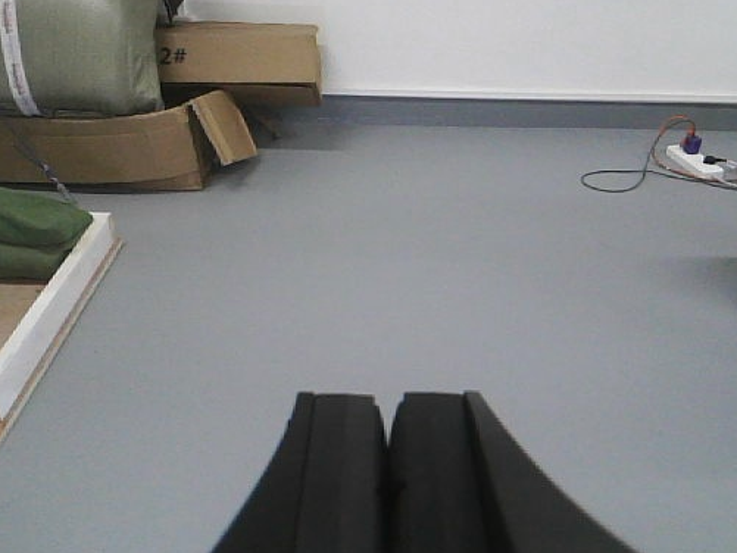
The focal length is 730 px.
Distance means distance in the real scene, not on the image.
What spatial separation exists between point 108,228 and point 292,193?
1.830 feet

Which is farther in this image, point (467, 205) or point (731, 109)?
point (731, 109)

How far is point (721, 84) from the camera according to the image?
2.534 m

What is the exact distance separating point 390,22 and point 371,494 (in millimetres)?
2525

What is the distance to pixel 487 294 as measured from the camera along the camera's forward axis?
1760 millimetres

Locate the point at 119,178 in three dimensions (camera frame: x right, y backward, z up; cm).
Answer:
(-72.3, -214.3, 28.7)

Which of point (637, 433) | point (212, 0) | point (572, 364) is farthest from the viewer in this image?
point (212, 0)

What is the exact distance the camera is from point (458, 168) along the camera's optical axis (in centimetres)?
236.3

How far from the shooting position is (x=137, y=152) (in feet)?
6.858

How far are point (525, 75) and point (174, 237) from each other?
136.6 centimetres

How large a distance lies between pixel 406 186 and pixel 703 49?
1.165 m

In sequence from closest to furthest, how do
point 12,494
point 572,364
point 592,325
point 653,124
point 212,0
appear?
1. point 12,494
2. point 572,364
3. point 592,325
4. point 212,0
5. point 653,124

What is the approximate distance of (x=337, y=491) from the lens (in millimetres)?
106

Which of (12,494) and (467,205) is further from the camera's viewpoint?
(467,205)

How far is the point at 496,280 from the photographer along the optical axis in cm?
181.5

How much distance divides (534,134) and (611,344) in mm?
1199

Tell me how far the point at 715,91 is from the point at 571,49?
0.551 m

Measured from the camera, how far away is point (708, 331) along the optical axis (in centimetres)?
164.4

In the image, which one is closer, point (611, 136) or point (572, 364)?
point (572, 364)

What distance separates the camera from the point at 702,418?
4.639 feet

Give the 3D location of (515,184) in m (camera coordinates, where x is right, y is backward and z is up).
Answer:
(0.461, -2.264, 0.289)

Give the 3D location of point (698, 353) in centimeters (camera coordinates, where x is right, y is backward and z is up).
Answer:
(71.5, -157.9, -16.7)

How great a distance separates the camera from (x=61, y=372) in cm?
152.1
